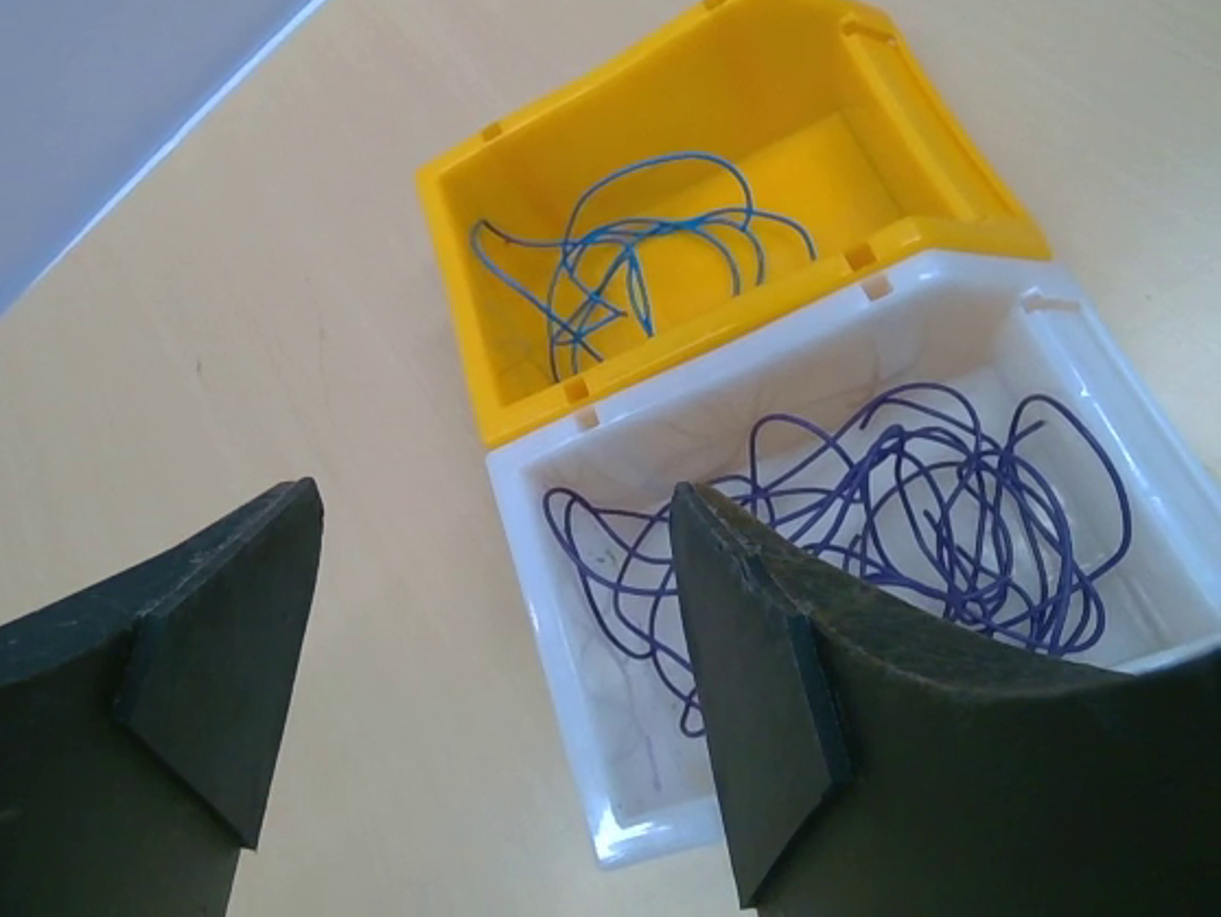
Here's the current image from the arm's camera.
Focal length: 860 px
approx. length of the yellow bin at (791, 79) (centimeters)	17.8
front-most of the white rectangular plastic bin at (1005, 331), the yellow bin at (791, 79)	white rectangular plastic bin
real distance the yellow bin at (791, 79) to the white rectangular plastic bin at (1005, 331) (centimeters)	12.6
